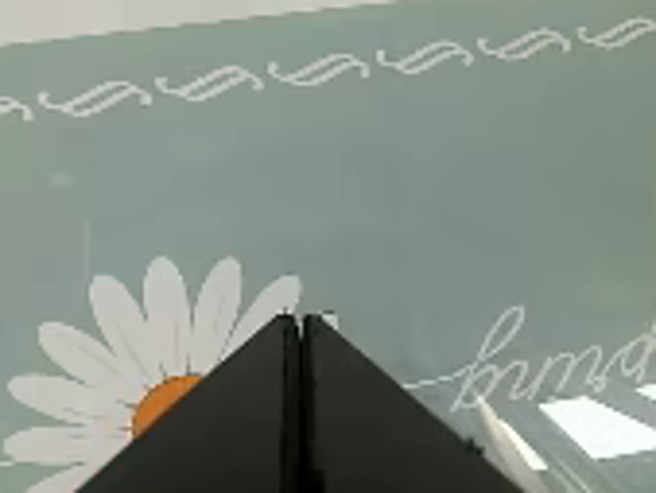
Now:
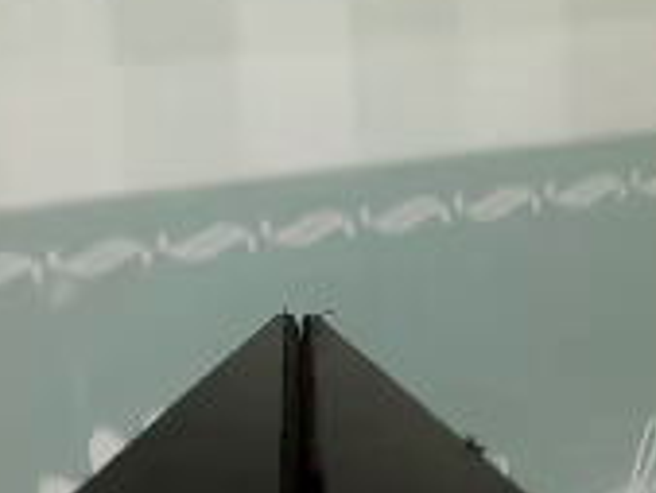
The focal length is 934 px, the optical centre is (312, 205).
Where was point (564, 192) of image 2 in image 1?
[598, 34]
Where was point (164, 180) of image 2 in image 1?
[162, 14]
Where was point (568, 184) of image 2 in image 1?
[601, 23]
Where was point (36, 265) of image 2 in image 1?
[25, 106]
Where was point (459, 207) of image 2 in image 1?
[483, 48]
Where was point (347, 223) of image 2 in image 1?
[362, 63]
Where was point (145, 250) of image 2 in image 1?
[143, 90]
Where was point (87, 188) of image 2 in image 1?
[78, 22]
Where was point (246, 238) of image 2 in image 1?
[252, 79]
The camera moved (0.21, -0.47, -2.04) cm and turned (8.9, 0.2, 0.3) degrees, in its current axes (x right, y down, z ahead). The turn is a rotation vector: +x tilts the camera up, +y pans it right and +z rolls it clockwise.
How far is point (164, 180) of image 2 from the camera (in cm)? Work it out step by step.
Same point in image 1: (162, 14)
Lens distortion: small
Without the rotation = (162, 14) rotated by (-8.9, -0.2, -0.3) degrees = (161, 162)
Disparity in y = 162 - 180 = -18 px
Pixels from centre = 162 - 205 = -43 px
Depth = (focal length * move down - pixels from centre * move ahead) / disparity = (934 * (-0.47) - (-43) * (-2.04)) / (-18) = (-438.98 - 87.72) / (-18) = -526.7 / (-18) = 29.3 cm
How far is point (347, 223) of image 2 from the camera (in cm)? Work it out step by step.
Same point in image 1: (362, 63)
Lens distortion: small
Without the rotation = (362, 63) rotated by (-8.9, -0.2, -0.3) degrees = (358, 209)
Disparity in y = 209 - 223 = -14 px
Pixels from centre = 209 - 205 = 4 px
Depth = (focal length * move down - pixels from centre * move ahead) / disparity = (934 * (-0.47) - 4 * (-2.04)) / (-14) = (-438.98 - (-8.16)) / (-14) = -430.82 / (-14) = 30.8 cm
